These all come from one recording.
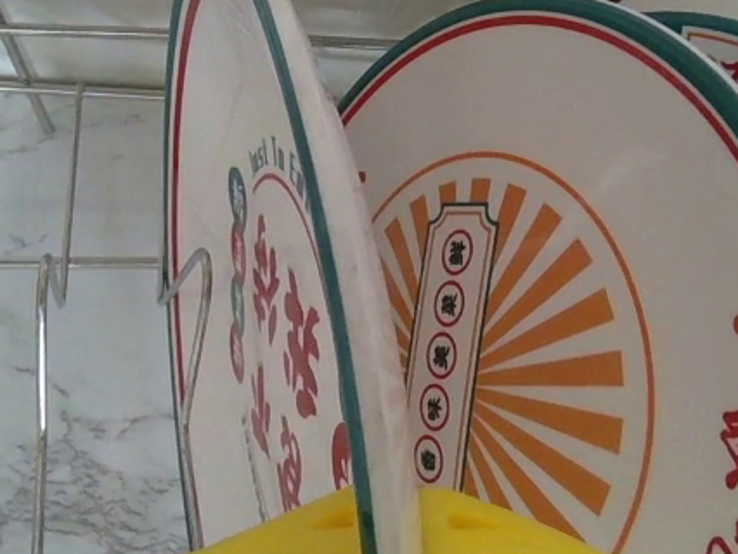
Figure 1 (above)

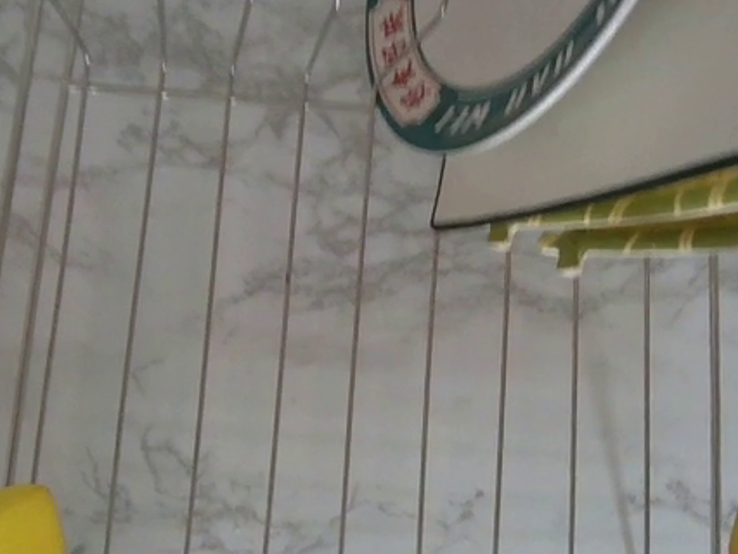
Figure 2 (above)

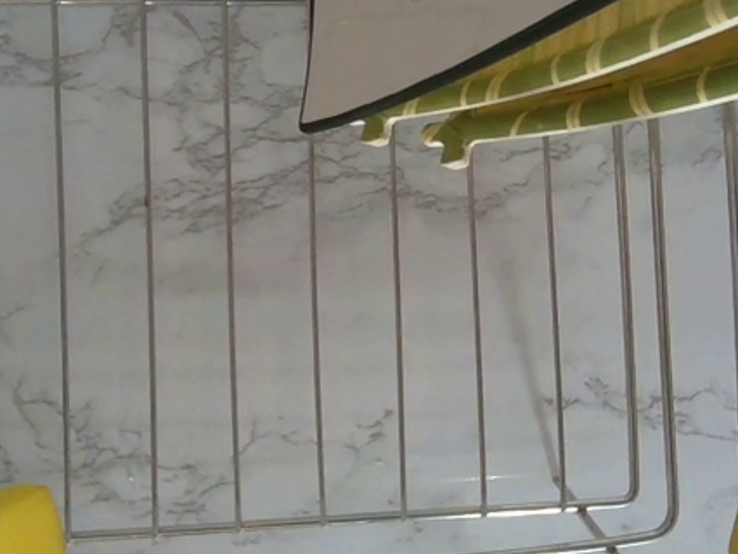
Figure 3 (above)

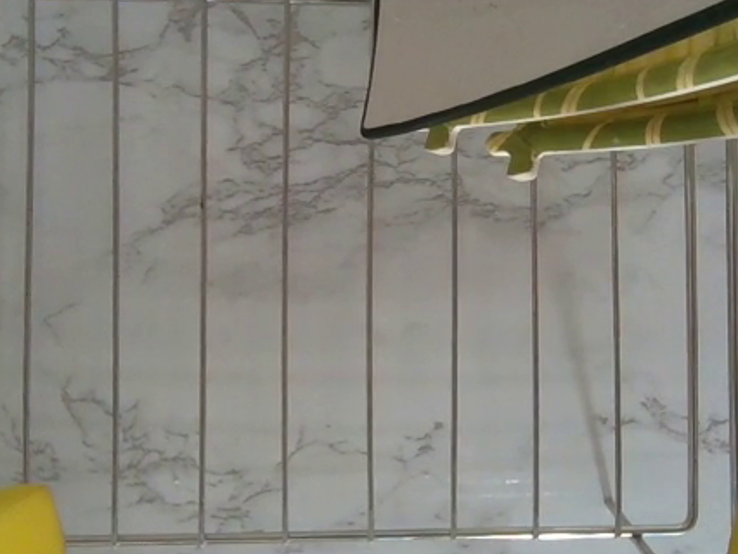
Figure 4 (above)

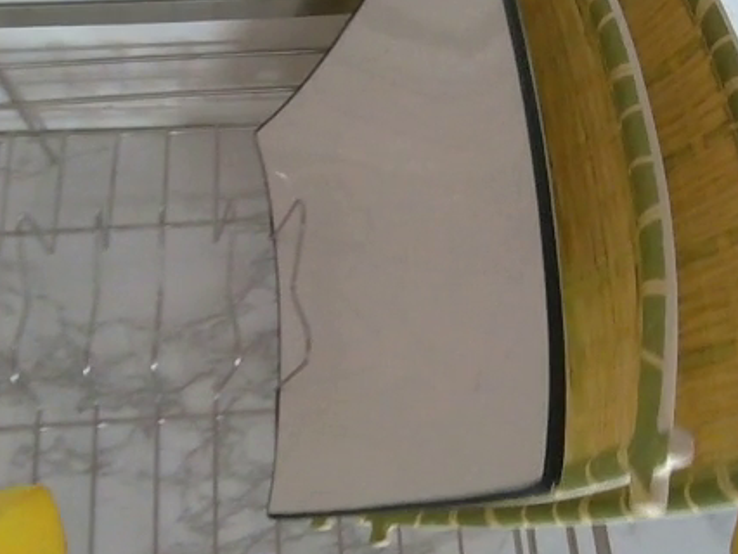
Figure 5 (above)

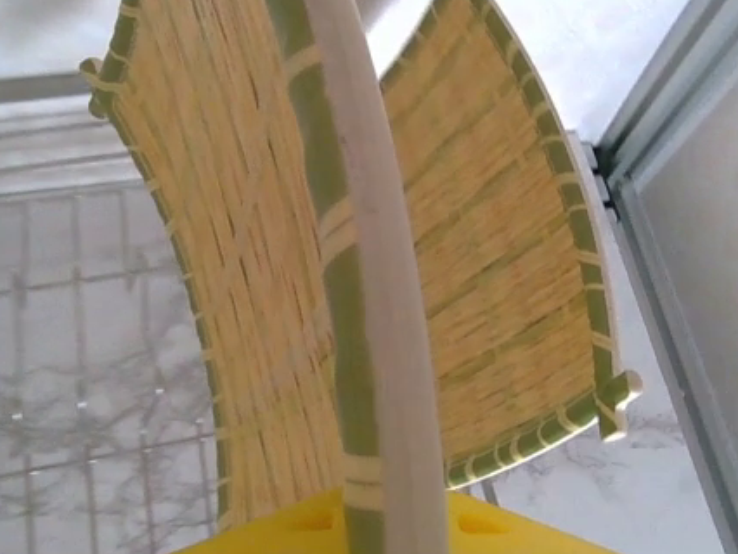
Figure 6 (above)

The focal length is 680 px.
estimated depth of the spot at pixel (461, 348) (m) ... 0.303
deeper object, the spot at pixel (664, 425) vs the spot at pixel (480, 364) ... spot at pixel (664, 425)
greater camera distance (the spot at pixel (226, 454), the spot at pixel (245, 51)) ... spot at pixel (226, 454)
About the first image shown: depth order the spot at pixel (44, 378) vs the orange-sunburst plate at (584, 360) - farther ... spot at pixel (44, 378)
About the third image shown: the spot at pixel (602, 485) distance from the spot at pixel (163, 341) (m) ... 0.189
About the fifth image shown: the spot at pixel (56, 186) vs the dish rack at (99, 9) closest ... dish rack at (99, 9)
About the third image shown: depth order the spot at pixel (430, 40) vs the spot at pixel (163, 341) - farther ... spot at pixel (163, 341)
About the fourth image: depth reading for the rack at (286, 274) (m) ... 0.269
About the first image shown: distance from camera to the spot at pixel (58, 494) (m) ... 0.224
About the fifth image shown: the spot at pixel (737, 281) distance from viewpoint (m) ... 0.200
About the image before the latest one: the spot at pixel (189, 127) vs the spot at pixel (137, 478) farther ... spot at pixel (189, 127)
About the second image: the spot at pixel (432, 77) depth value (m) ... 0.267
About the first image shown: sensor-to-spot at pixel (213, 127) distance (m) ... 0.160
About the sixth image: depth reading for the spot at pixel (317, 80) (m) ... 0.061
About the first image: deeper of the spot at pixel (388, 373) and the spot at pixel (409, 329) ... spot at pixel (409, 329)
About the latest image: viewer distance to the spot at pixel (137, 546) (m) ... 0.390
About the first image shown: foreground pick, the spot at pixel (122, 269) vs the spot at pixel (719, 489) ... spot at pixel (719, 489)
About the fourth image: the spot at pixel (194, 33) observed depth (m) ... 0.269
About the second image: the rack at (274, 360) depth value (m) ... 0.300
